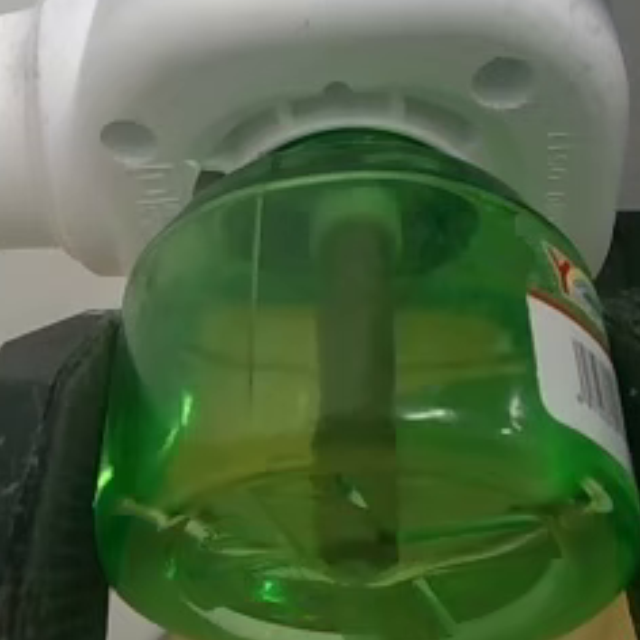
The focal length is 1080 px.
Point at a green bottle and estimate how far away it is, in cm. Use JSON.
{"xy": [364, 473], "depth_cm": 7.4}
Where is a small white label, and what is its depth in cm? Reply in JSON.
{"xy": [576, 375], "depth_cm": 7.8}
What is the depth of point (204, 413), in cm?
7.7
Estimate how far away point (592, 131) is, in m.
0.090
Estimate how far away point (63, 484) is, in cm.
7.3
